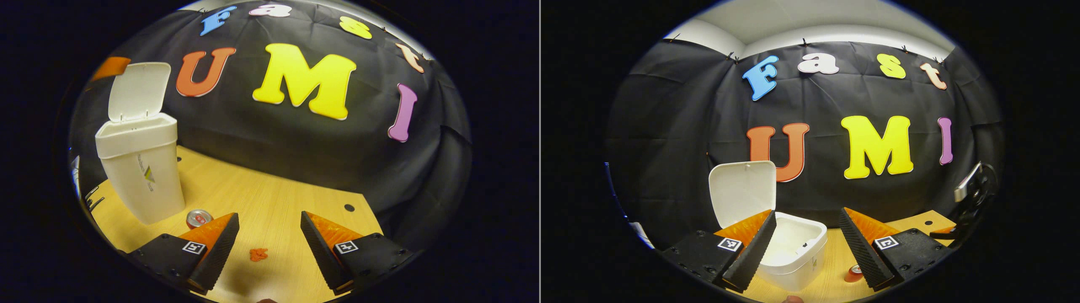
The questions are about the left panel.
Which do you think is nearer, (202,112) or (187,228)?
(187,228)

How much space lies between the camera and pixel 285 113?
526 millimetres

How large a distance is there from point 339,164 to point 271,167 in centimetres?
32.5

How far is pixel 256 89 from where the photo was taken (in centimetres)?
49.7

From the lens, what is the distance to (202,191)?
411 mm

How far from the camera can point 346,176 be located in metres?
0.601

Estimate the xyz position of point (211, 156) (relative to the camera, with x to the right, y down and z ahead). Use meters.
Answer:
(-0.301, 0.006, 0.647)

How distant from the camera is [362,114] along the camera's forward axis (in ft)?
1.546

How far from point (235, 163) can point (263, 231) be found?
0.406 metres

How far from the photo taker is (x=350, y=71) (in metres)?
0.396

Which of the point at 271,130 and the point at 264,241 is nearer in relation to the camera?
the point at 264,241

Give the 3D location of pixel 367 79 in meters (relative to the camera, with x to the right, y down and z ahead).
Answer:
(0.424, -0.377, 0.393)

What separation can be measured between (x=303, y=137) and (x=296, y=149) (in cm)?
6.5

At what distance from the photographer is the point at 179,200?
29.1 cm

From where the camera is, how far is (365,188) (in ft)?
2.005

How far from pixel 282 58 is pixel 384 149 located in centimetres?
67.8

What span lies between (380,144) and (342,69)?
17.02 inches

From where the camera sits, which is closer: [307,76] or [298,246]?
[298,246]

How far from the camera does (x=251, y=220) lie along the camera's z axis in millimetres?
356

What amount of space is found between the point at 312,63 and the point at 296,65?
6.6 cm

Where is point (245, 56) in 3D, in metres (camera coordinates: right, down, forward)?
(-0.103, -0.467, 0.422)
